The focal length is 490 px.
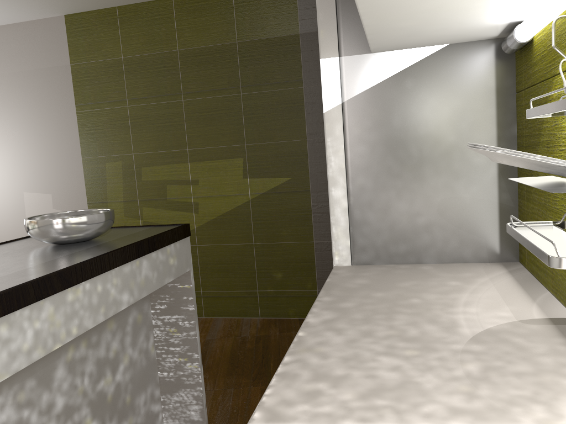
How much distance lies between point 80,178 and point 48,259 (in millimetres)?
3215

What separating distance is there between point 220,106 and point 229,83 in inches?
7.8

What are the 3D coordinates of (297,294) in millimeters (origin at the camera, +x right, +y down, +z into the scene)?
(119, 698, 4143)

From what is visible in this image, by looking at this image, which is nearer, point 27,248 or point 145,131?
point 27,248

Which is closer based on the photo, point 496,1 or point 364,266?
point 496,1

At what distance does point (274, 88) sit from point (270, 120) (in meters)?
0.25

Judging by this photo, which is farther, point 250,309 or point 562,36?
point 250,309

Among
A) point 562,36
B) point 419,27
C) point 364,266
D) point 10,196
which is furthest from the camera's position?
point 10,196

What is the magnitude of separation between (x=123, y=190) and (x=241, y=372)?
6.79 feet

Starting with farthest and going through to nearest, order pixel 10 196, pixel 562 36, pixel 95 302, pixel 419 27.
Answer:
pixel 10 196 > pixel 95 302 > pixel 419 27 > pixel 562 36

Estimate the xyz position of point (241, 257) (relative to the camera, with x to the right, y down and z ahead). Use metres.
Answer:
(-0.35, 0.39, 4.22)

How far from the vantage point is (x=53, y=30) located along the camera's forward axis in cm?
435

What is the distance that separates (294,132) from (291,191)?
1.57 ft

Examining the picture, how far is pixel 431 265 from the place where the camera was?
1250mm

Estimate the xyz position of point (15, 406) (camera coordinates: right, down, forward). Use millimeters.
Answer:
(-760, 552, 1392)

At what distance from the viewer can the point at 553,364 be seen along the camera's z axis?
2.19 ft

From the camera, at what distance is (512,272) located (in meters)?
1.13

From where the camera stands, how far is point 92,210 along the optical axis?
1968 millimetres

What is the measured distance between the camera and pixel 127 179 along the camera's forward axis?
437cm

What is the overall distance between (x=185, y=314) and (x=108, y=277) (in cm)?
66

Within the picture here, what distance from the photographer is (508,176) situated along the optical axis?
120cm

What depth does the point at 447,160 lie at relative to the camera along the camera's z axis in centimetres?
123

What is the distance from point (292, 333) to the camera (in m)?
3.84
